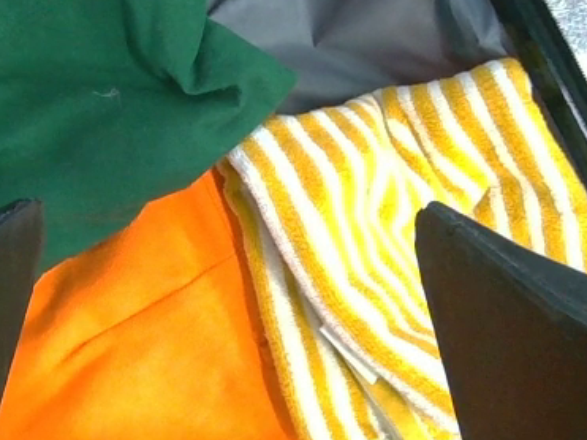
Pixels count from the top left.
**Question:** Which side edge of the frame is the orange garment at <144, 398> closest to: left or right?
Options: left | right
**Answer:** left

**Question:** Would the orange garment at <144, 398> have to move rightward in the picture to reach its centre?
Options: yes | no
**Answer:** yes

